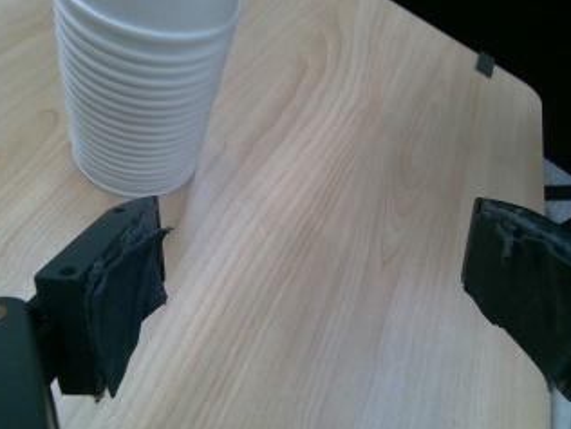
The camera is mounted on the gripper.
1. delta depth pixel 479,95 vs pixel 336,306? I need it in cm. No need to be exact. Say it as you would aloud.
twenty centimetres
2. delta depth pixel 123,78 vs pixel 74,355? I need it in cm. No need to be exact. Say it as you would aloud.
eight centimetres
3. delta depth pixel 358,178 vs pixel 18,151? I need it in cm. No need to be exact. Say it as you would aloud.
eight centimetres
